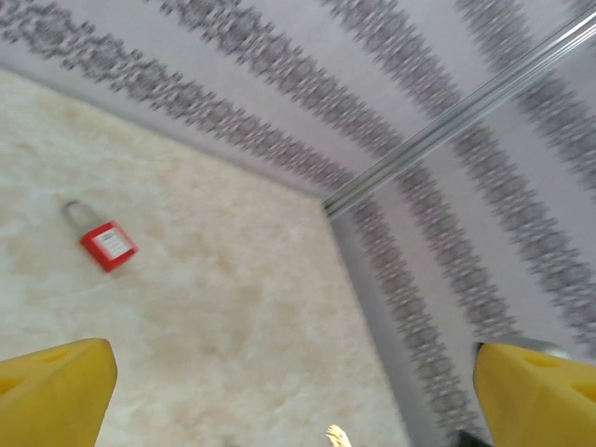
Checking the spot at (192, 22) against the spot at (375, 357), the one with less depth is the spot at (192, 22).
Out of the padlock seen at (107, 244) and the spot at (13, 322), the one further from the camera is the padlock seen at (107, 244).
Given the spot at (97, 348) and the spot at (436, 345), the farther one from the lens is the spot at (436, 345).
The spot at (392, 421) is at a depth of 24.7 inches.
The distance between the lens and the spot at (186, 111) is 22.4 inches.
